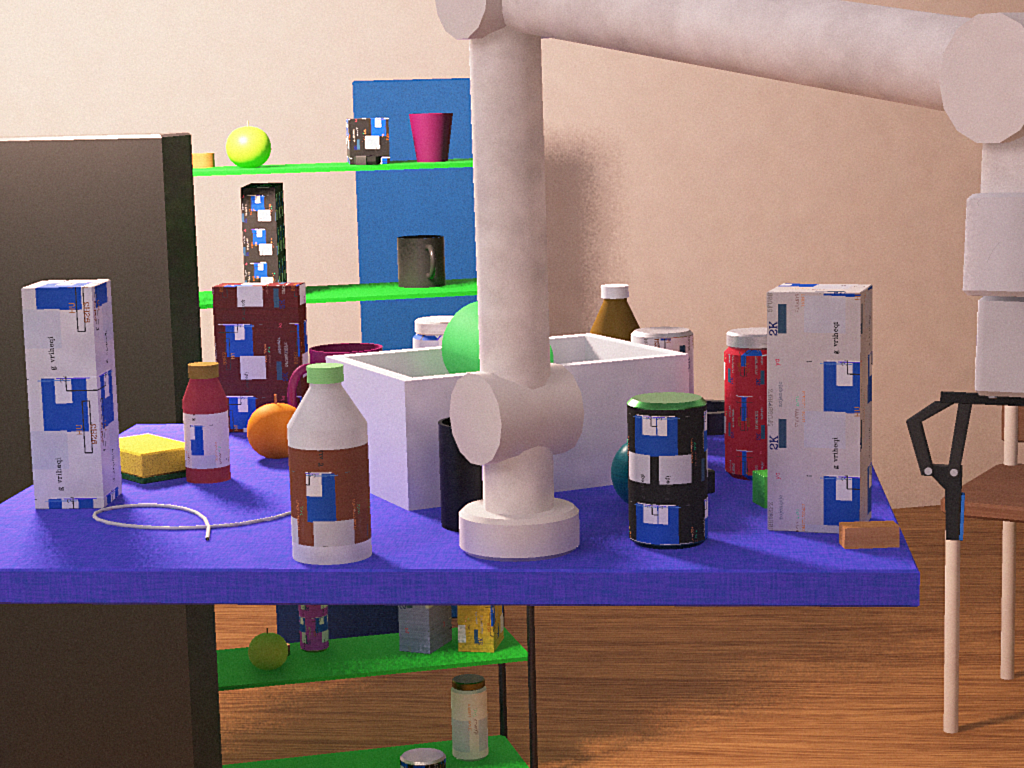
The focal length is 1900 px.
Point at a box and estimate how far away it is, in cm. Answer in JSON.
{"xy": [819, 406], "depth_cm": 159.3}
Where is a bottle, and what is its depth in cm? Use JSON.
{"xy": [206, 426], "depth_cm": 187.5}
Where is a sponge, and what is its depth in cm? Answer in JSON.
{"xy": [151, 458], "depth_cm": 188.9}
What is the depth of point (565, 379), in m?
1.558
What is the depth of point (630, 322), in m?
2.069
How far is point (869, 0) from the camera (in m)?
5.416
